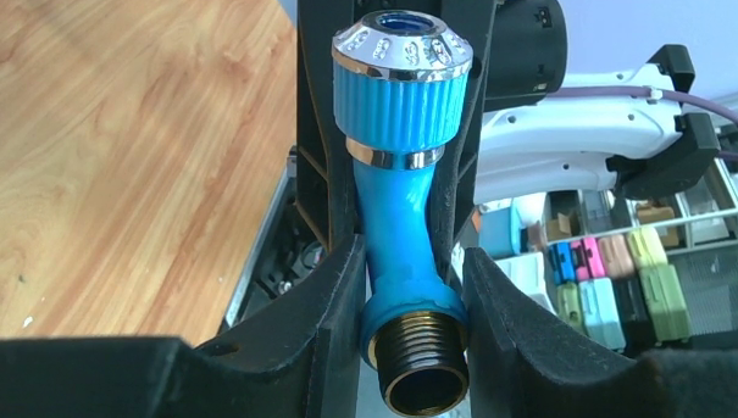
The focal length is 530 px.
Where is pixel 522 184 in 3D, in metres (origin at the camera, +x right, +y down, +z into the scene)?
(0.140, -0.022, 0.468)

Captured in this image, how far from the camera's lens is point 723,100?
28.58 inches

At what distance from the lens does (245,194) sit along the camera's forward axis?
0.534 metres

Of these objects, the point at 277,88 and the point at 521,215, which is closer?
the point at 277,88

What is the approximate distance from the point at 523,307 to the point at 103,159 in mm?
385

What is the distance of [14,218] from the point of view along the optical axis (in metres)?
0.340

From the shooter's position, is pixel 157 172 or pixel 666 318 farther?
pixel 666 318

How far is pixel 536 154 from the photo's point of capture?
43.6 centimetres

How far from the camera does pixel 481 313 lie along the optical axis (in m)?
0.091

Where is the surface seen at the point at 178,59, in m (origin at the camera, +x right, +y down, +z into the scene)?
(-0.173, -0.137, 0.491)

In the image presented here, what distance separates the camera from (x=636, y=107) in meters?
0.362

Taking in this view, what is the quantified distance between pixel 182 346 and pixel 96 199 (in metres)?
0.397

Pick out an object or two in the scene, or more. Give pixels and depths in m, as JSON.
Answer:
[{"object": "knob", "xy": [403, 70], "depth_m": 0.126}]

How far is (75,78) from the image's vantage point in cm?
39.6

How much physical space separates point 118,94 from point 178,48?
92 millimetres

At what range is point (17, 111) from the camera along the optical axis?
355 mm

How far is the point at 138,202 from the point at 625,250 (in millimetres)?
4195

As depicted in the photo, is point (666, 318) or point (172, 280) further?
point (666, 318)
